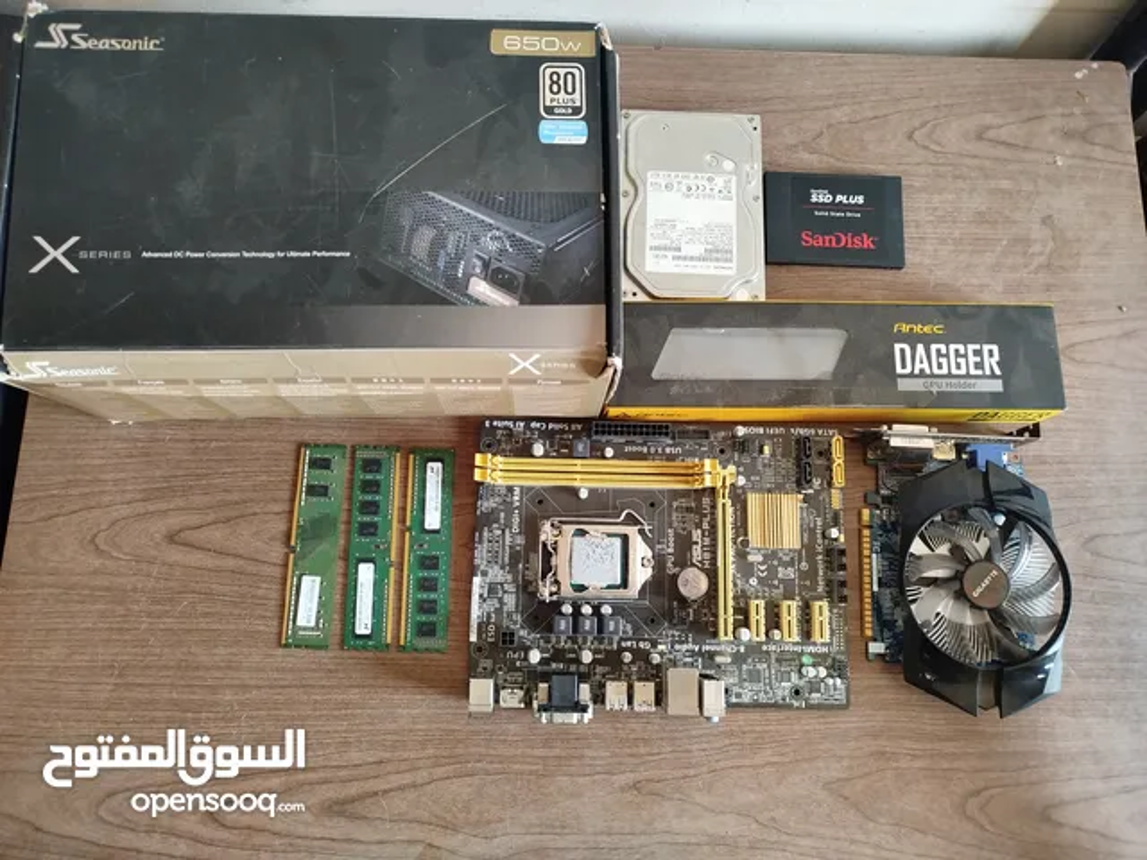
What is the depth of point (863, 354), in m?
0.53
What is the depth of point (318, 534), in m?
0.53
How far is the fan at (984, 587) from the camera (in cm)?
51.2
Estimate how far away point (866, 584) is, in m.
0.52
